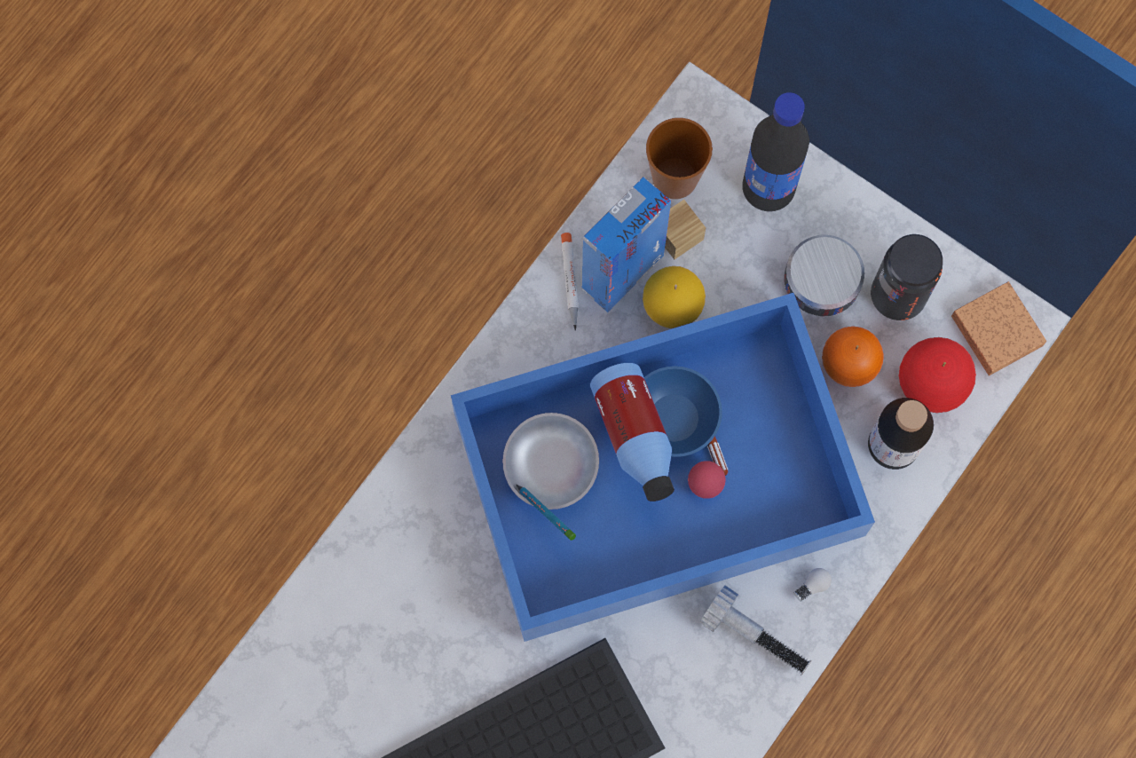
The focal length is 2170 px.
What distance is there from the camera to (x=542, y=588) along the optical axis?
2.289m

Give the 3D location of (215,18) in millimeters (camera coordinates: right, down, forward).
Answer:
(-562, -575, 3453)

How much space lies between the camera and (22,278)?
10.951ft

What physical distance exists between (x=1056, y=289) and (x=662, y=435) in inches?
34.51

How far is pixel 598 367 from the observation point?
2300mm

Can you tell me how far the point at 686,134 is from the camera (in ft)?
7.750

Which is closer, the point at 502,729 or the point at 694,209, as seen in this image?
the point at 502,729

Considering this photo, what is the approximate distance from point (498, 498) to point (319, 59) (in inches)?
52.19

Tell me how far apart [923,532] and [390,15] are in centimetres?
116.8

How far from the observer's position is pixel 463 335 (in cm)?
331.4

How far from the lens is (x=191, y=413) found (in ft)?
10.767

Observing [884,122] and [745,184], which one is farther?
[884,122]

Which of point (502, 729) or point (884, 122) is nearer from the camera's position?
point (502, 729)

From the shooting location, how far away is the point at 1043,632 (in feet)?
10.482

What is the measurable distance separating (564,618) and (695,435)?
0.845 feet

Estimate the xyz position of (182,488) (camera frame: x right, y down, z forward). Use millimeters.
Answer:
(-579, 164, 3251)

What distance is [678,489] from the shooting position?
2.318m
